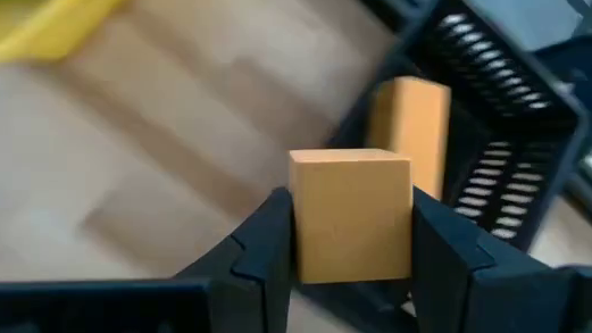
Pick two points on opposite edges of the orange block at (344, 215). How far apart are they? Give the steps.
Actual size: about 2.8 cm
Opposite edges: (295, 216), (410, 214)
Size in the image = sqrt((410 - 295)^2 + (216 - 214)^2) = 115 px
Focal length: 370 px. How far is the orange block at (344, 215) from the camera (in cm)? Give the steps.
Depth = focal length * actual size / size in the image = 370 * 2.8 / 115 = 9.0 cm
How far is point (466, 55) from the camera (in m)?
0.199
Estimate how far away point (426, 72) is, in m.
0.223
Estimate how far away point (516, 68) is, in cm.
18.9
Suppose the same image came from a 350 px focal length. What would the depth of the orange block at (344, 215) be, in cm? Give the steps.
Depth = focal length * actual size / size in the image = 350 * 2.8 / 115 = 8.5 cm
